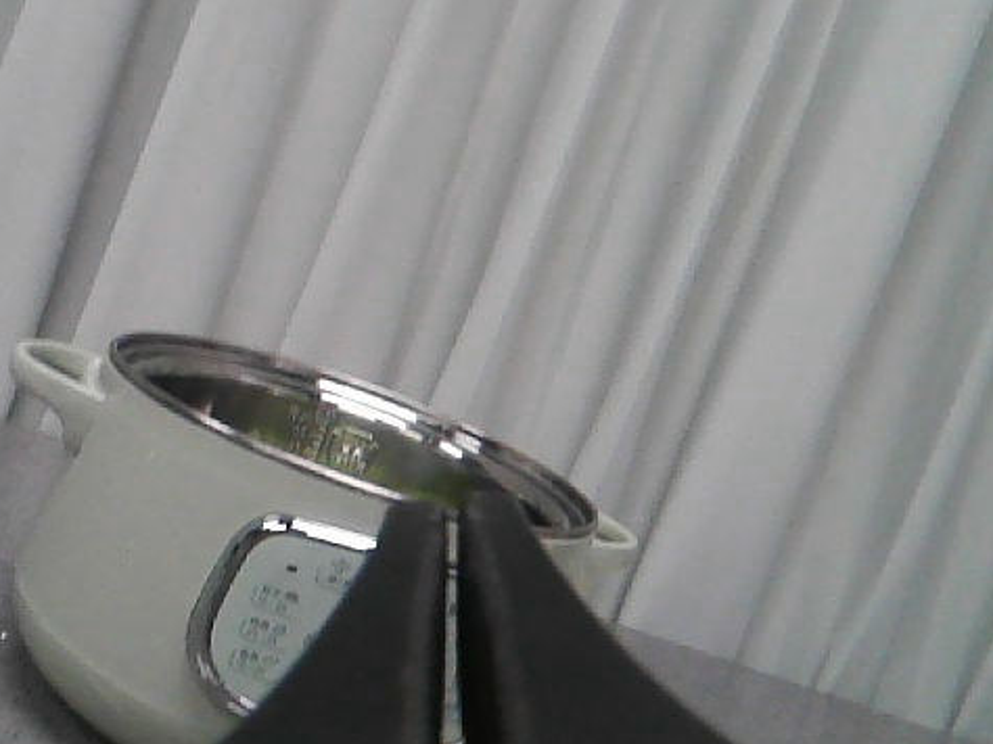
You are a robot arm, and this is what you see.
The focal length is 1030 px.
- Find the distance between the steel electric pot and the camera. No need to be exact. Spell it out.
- thirty-eight centimetres
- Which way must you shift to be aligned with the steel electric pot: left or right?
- left
